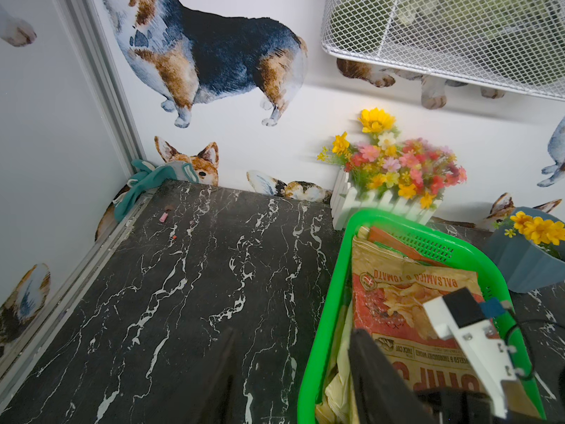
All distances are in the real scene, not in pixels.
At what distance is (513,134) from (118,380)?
783 mm

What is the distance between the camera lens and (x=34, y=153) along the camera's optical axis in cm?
37.7

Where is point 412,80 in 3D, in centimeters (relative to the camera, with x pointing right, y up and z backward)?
(23.8, 22.5, -41.3)

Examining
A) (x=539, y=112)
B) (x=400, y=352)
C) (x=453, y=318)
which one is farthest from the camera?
(x=539, y=112)

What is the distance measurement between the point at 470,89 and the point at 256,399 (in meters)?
0.59

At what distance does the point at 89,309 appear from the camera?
1.283 feet

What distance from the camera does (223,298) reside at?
16.43 inches

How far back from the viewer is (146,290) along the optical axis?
417mm

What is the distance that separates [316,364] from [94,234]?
20.03 inches

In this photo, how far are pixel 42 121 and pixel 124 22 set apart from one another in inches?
7.88

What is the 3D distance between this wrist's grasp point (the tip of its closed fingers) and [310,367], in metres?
0.22

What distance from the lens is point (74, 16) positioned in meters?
0.39

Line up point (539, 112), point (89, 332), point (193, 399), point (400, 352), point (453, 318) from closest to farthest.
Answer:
point (193, 399)
point (453, 318)
point (400, 352)
point (89, 332)
point (539, 112)

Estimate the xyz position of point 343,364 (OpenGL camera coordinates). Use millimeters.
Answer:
(77, -178, -294)

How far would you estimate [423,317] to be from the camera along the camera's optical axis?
12.89 inches

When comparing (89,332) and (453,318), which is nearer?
(453,318)

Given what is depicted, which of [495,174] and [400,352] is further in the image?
[495,174]

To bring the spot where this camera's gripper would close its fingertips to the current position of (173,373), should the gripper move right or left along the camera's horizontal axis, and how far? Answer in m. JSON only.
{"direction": "left", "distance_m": 0.155}

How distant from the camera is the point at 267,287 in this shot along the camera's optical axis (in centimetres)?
43.5

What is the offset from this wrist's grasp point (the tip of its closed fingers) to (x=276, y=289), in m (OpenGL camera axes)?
(-0.016, -0.082, -0.338)

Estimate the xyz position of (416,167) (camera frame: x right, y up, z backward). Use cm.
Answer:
(25.1, 7.8, -42.5)

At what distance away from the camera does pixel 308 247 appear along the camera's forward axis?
0.50 meters

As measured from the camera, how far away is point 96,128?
0.48 m

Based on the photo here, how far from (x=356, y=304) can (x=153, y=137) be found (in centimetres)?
54.0

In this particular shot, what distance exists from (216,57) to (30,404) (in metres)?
0.53

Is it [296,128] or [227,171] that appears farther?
[227,171]

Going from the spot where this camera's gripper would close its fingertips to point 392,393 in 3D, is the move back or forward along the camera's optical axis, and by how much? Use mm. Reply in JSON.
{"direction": "back", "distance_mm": 34}
